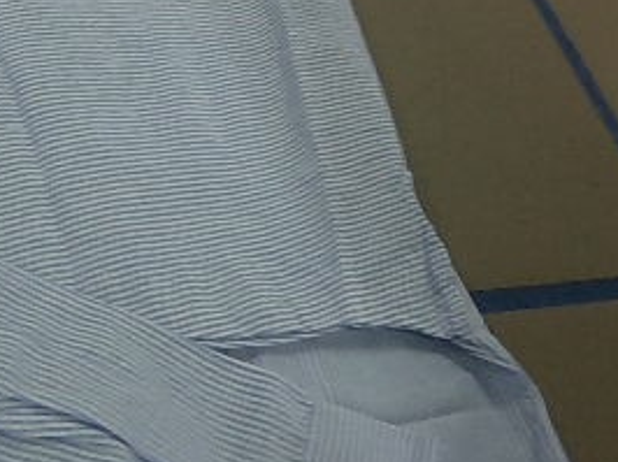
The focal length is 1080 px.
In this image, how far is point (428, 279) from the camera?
416 millimetres

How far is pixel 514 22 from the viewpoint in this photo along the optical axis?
55.1cm

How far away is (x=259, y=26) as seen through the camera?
1.519 ft

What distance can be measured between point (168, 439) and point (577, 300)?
0.20 metres

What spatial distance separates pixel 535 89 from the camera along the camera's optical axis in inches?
20.70

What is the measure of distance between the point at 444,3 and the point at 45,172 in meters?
0.24

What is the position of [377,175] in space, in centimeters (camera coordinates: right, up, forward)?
(2.6, 2.2, 43.3)

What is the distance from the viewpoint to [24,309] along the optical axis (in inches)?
13.37

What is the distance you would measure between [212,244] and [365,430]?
0.08m

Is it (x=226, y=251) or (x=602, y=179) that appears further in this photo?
(x=602, y=179)

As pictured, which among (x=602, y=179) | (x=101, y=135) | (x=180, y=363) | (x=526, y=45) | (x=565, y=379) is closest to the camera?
(x=180, y=363)

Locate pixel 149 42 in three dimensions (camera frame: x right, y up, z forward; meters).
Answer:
(-0.064, 0.076, 0.431)

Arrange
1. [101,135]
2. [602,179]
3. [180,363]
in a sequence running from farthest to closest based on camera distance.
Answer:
1. [602,179]
2. [101,135]
3. [180,363]

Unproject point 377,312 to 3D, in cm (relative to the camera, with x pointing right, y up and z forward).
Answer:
(2.4, -2.9, 39.8)

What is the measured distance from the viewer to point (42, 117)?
384mm

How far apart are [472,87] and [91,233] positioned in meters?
0.21

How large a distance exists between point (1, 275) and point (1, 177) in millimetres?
40

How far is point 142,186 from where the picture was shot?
0.39 meters

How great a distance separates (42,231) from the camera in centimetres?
36.0

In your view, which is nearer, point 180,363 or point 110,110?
point 180,363

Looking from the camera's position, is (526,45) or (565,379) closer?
(565,379)

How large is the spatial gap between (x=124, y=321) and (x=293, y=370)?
0.206 ft

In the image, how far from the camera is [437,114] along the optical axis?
487 millimetres
